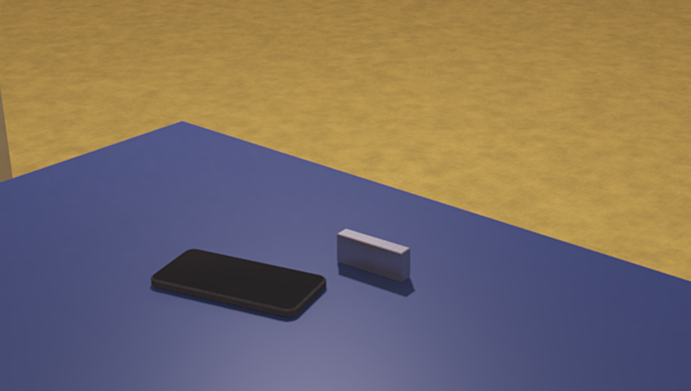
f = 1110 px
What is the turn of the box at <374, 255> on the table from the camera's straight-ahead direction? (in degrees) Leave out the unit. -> 53
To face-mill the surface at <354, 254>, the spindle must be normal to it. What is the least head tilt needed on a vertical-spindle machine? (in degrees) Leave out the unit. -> 90
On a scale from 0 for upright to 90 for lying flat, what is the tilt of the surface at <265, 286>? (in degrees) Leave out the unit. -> 90
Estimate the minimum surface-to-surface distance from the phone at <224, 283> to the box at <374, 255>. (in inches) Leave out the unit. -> 1.6
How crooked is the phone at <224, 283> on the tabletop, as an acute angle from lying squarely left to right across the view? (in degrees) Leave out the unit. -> 25
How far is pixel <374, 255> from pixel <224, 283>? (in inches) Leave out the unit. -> 5.3
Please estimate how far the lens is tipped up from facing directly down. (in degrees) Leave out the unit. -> 67
